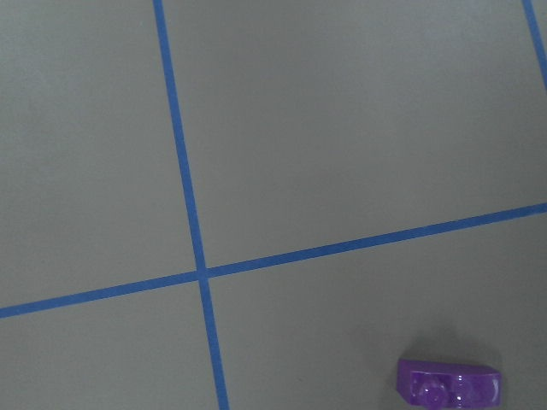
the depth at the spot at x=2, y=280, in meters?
Close to 0.406 m.
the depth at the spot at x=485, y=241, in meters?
Close to 0.411 m.
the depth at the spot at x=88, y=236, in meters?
Close to 0.411 m.
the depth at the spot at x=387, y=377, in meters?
Close to 0.398 m.
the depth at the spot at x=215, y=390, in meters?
Close to 0.396 m.
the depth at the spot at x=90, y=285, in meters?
Close to 0.406 m.
